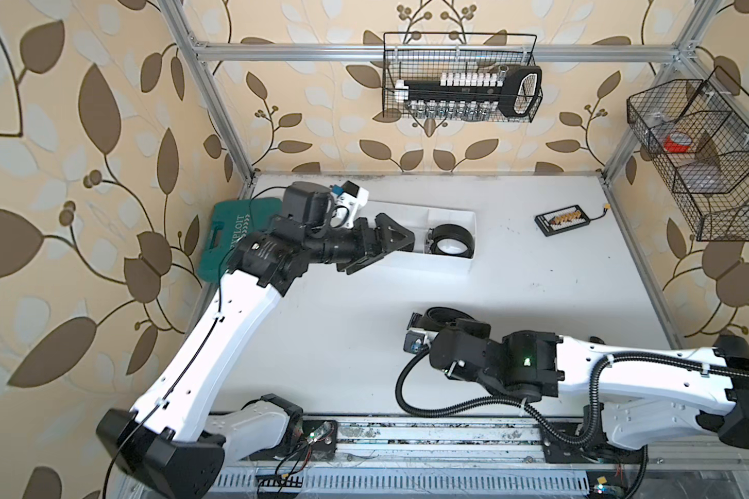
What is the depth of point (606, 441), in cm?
62.5
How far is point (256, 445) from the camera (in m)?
0.58
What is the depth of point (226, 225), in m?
1.04
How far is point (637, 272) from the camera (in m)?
1.01
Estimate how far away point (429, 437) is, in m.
0.76
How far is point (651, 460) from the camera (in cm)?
73.8
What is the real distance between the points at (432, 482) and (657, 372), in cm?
49.0
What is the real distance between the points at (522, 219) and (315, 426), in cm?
75.9
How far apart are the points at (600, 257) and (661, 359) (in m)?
0.63
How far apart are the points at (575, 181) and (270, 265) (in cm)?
104.5
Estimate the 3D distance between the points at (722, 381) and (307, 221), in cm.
52.8
